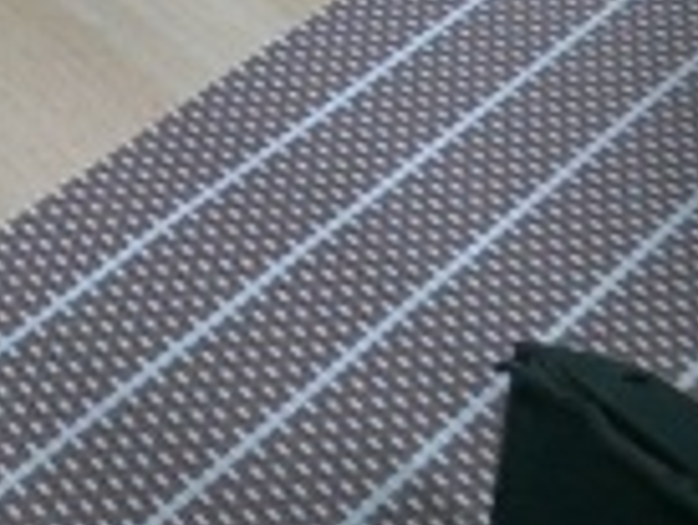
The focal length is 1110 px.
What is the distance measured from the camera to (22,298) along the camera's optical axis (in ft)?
0.39

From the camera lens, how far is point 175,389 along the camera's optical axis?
0.12 meters

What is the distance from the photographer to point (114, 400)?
0.370 ft

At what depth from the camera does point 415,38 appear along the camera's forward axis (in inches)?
5.98

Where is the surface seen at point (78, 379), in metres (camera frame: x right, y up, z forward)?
(-0.028, -0.012, 0.114)

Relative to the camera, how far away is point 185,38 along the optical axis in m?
0.15

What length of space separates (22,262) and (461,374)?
1.93 inches

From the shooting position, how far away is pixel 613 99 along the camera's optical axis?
5.94 inches

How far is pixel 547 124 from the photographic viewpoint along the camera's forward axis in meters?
0.15

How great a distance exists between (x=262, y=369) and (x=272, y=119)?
1.41 inches

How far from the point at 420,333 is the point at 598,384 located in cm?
3.9

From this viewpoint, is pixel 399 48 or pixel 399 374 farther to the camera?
pixel 399 48

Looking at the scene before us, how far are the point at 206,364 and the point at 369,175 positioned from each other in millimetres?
33

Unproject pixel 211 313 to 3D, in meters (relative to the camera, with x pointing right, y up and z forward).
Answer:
(-0.015, -0.006, 0.121)

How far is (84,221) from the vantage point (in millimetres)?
125

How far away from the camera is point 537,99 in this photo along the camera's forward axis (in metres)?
0.15

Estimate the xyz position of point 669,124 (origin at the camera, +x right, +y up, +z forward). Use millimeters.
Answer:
(38, 16, 150)

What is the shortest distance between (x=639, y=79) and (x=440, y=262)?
0.135 ft

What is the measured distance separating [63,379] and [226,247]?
25mm
